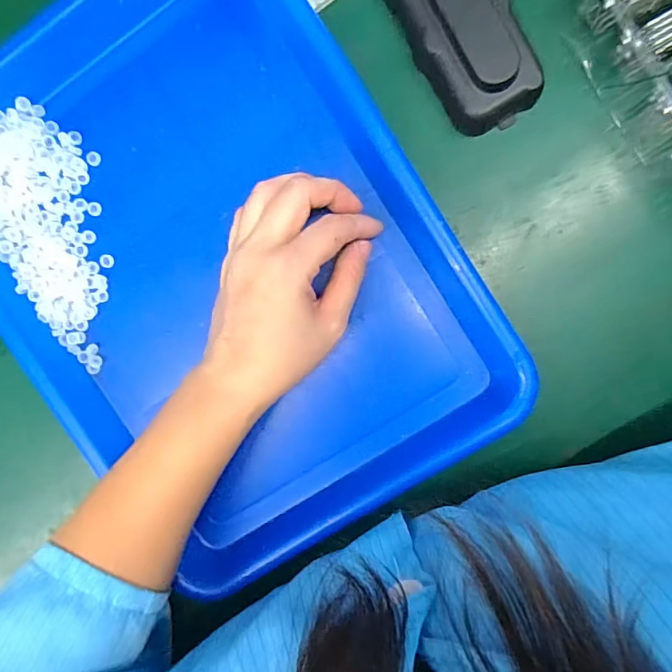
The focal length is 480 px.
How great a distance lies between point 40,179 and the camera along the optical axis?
296 mm

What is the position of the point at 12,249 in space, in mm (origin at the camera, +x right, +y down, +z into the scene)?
(-199, -52, 297)

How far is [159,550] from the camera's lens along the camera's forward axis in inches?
9.35

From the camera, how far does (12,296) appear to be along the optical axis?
29.1 cm

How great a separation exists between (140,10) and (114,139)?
7.2cm

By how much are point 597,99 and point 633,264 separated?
95 mm

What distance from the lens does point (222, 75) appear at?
0.295 m

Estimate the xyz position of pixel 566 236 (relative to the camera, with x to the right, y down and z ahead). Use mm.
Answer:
(134, -57, 289)

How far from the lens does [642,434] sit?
0.289 metres

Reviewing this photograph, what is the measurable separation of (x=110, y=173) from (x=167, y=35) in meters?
0.087

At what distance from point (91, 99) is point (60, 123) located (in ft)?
0.078

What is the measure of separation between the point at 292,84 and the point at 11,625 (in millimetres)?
313

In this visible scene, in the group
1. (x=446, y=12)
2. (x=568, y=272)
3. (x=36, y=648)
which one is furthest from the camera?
(x=568, y=272)

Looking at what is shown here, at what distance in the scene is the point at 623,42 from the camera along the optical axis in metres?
0.265

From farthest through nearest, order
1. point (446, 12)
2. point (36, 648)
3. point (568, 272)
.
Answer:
point (568, 272) > point (446, 12) > point (36, 648)

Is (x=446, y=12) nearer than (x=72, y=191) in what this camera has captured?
Yes

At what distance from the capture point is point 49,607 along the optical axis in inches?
8.44

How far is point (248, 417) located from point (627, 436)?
225mm

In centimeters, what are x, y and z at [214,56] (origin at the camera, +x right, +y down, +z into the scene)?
(-7.2, -16.4, 29.3)

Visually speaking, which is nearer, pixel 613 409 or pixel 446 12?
pixel 446 12

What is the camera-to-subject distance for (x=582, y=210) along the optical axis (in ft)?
0.944

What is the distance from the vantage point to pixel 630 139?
0.924ft

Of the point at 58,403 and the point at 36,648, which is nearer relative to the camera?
the point at 36,648
